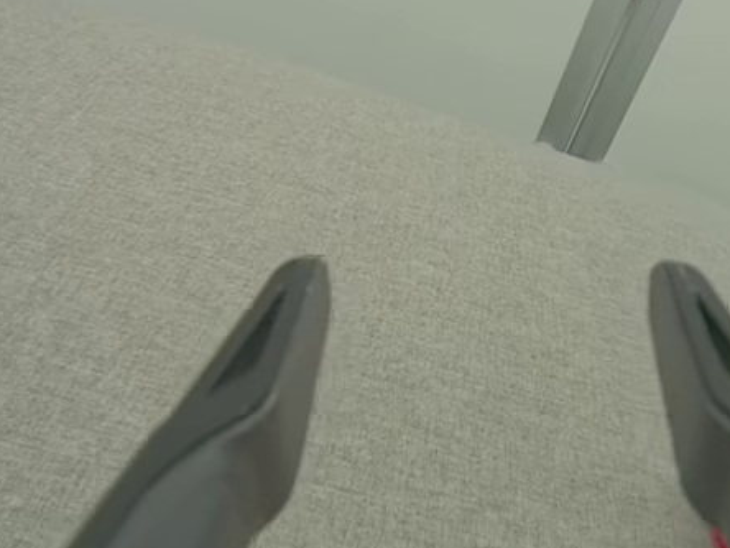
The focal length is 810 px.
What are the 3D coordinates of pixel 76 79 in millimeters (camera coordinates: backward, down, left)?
(-380, -90, 131)

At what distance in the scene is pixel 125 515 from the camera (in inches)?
2.80

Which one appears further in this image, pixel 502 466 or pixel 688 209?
pixel 688 209

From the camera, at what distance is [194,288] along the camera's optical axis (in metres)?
0.28

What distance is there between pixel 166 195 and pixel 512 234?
14.7cm

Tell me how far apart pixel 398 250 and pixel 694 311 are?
9.32 inches

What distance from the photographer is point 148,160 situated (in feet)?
1.10

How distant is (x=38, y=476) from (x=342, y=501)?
7.8cm

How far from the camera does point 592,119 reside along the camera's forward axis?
76.5cm

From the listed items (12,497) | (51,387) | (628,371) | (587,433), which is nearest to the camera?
(12,497)

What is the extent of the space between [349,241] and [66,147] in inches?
4.65

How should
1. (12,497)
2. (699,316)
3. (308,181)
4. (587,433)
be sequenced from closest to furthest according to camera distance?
(699,316), (12,497), (587,433), (308,181)

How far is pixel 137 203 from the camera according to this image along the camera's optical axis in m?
0.31

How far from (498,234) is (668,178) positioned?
1.642 feet

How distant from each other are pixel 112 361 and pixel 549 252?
0.621 ft

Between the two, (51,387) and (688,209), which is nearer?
(51,387)

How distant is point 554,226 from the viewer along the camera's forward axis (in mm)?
371

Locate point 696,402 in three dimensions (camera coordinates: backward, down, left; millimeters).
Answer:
(-80, 13, -34)

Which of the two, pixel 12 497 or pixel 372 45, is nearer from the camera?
pixel 12 497

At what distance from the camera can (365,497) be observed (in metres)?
0.23

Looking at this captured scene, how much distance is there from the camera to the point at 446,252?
329mm

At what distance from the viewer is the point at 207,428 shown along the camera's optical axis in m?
0.08

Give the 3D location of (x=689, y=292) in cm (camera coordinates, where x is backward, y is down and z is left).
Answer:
(-9.0, 0.2, -3.8)
